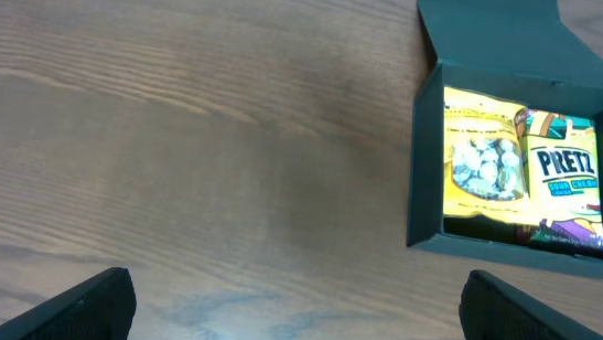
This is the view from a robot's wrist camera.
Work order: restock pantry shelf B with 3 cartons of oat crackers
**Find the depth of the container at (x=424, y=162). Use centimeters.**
37.3

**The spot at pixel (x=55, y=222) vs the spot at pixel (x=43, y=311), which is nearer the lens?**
spot at pixel (x=43, y=311)

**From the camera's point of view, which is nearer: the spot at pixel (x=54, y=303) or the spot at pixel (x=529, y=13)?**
spot at pixel (x=54, y=303)

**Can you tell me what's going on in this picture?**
An open dark green box holding packaged snacks sits on a wood-grain surface, with two dark gripper tips showing at the bottom corners.

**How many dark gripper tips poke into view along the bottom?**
There are two gripper tips.

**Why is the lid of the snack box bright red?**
It isn't red; it's dark green.

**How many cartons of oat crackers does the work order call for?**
It calls for 3 cartons of oat crackers.

